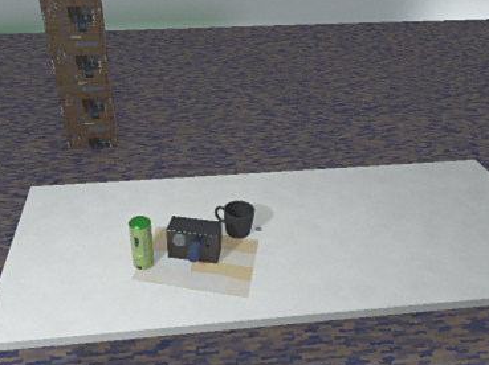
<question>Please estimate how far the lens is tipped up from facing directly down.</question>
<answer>57°</answer>
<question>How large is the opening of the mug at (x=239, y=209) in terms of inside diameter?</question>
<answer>7cm</answer>
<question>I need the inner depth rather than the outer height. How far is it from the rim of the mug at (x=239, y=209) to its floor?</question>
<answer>7cm</answer>
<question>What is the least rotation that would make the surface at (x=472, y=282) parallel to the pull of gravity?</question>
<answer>90°</answer>
